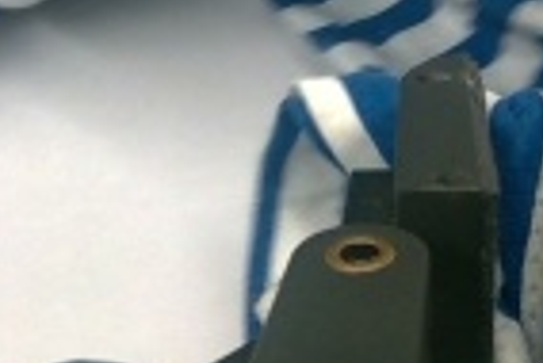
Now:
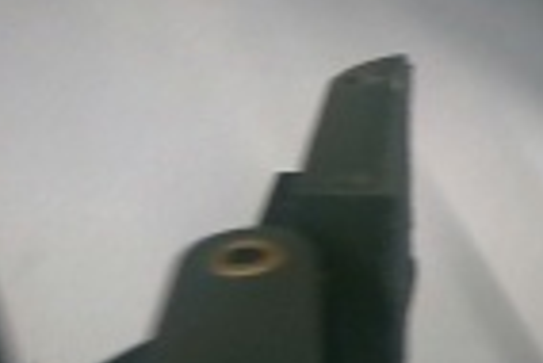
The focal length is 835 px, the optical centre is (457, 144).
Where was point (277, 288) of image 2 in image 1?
on the gripper
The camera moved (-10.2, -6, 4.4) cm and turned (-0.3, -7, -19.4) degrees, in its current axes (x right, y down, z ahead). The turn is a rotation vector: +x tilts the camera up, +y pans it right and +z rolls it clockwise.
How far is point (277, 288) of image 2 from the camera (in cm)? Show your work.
Match in image 1: it moves with the camera, so can't triangulate
Estimated depth ≈ 7.1 cm
